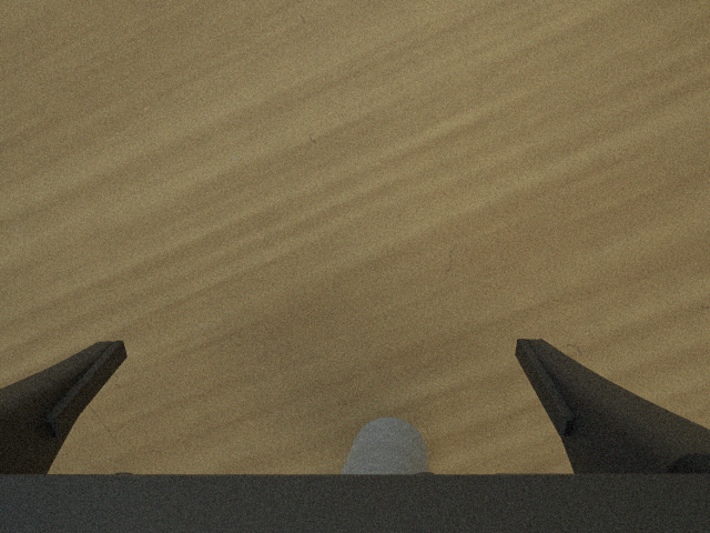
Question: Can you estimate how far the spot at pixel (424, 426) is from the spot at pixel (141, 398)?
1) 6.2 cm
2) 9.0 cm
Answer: 2

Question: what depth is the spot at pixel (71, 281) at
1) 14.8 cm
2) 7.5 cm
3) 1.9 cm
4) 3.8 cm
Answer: 1

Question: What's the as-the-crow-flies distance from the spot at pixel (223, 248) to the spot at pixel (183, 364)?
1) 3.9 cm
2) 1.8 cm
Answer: 1

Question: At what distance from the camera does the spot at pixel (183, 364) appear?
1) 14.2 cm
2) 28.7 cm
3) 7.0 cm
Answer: 1

